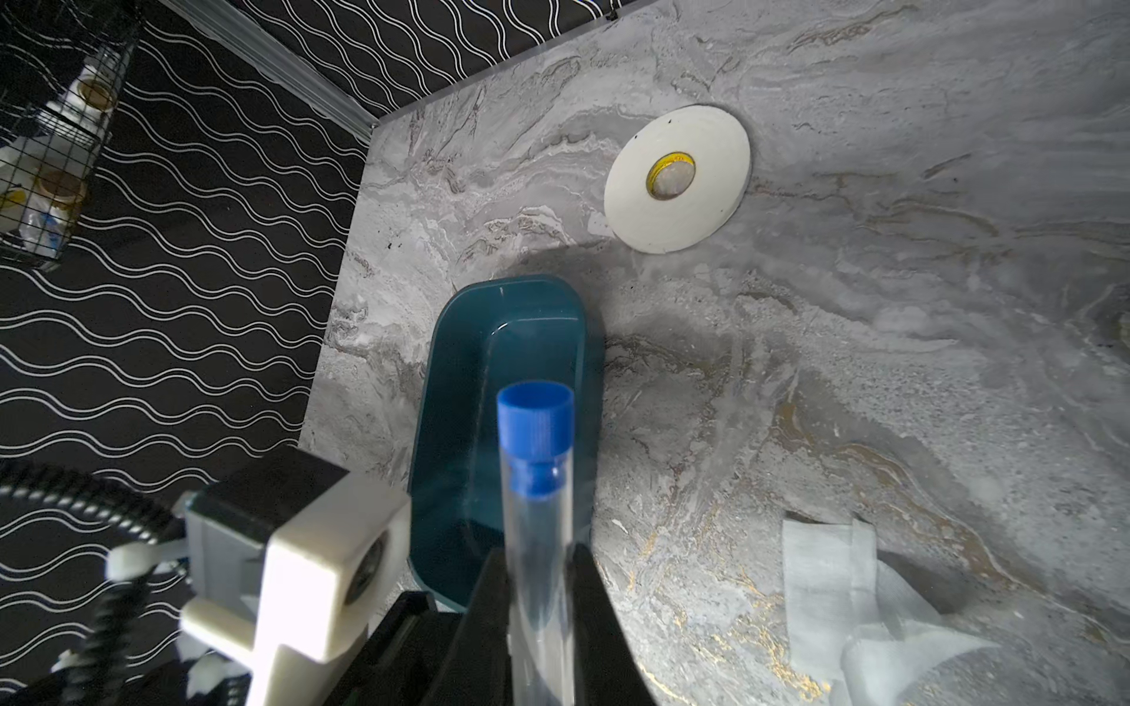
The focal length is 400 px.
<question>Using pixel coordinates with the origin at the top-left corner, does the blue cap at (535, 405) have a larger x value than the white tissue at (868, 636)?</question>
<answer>no</answer>
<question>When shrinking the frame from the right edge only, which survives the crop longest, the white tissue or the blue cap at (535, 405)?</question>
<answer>the blue cap</answer>
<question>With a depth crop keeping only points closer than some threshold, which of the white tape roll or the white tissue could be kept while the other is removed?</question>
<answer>the white tissue</answer>
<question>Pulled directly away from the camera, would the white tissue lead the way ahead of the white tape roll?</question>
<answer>no</answer>
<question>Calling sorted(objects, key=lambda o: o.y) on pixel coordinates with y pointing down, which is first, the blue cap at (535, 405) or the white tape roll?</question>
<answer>the white tape roll</answer>
